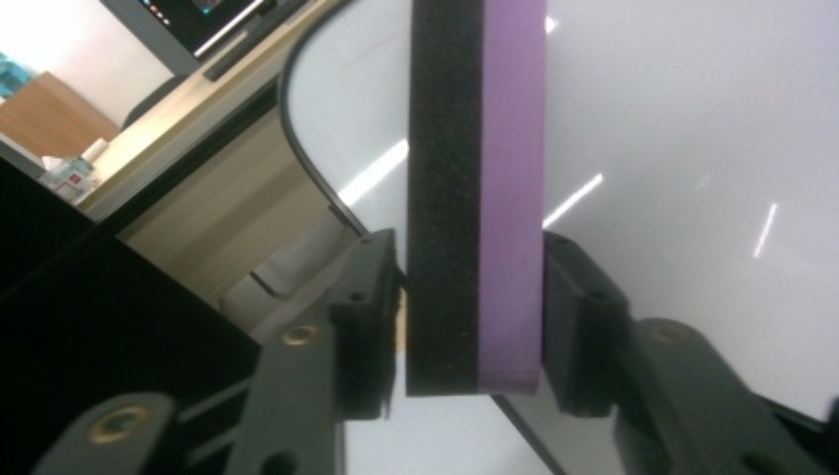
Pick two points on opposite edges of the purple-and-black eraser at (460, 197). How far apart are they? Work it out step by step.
Physical size ≈ 2.6 cm
Edge pixels: (408, 197), (540, 198)
Apparent size = √((540 − 408)² + (198 − 197)²) = 132 px
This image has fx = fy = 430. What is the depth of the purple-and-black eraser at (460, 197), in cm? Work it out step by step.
Depth = focal length × physical size / apparent size = 430 × 2.6 / 132 = 8.5 cm
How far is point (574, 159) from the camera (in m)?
0.14
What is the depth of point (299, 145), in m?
0.14
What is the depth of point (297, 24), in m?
1.18
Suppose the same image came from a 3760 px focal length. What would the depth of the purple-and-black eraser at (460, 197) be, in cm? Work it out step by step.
Depth = focal length × physical size / apparent size = 3760 × 2.6 / 132 = 74.1 cm
